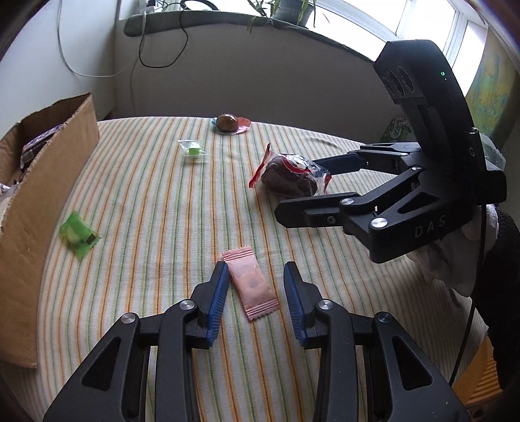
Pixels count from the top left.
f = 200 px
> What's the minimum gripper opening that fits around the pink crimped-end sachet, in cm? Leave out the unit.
2.0
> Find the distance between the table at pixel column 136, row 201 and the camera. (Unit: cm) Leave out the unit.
14.1
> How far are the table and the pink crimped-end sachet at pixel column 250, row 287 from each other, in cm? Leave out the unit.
11.1
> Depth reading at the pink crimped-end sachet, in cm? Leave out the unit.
11.9
